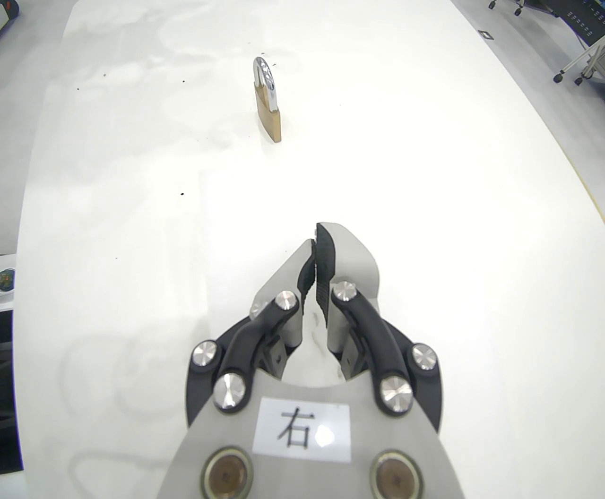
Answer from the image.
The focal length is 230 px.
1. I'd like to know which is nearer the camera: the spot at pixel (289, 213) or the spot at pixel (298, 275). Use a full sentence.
The nearer to the camera, of the spot at pixel (289, 213) and the spot at pixel (298, 275), is the spot at pixel (298, 275).
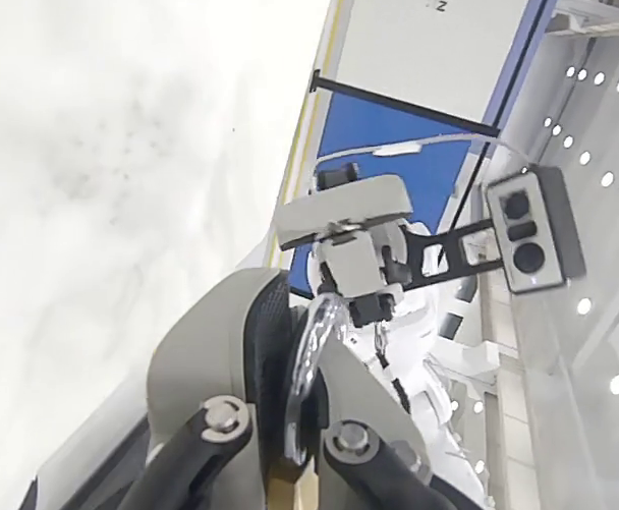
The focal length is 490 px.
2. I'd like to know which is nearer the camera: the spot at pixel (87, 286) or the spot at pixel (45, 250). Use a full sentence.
The nearer to the camera, of the spot at pixel (87, 286) and the spot at pixel (45, 250), is the spot at pixel (45, 250).
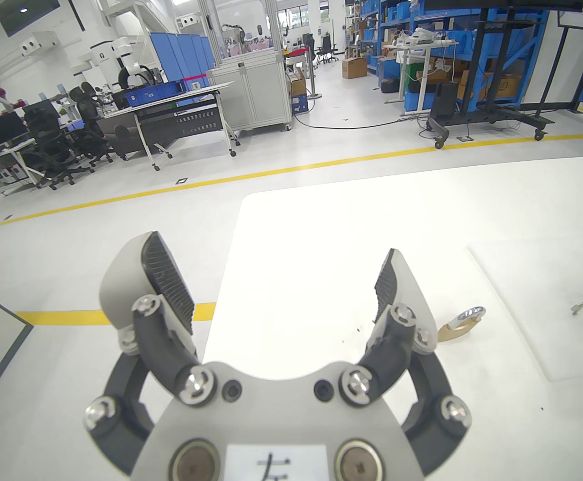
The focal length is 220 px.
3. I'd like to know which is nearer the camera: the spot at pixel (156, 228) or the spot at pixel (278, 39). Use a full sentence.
The nearer to the camera, of the spot at pixel (156, 228) and the spot at pixel (278, 39), is the spot at pixel (156, 228).
